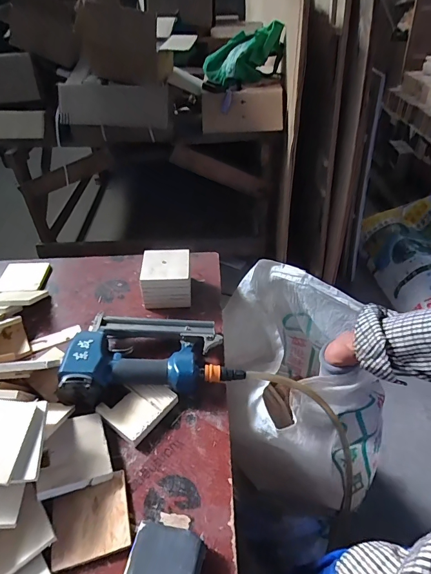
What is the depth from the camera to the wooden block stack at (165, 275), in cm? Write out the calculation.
Edge pixels: (164, 249), (164, 309)
True size parallel to the image plane ≈ 11.5 cm
Size in the image = 309 - 249 = 60 px
Focal length ≈ 370 px
Distance from the camera = focal length × true size / size in the image = 370 × 11.5 / 60 = 70.9 cm
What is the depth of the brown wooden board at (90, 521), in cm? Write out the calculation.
Edge pixels: (123, 471), (53, 571)
True size parallel to the image plane ≈ 14.7 cm
Size in the image = √((123 - 53)² + (571 - 471)²) = 122 px
Distance from the camera = focal length × true size / size in the image = 370 × 14.7 / 122 = 44.6 cm
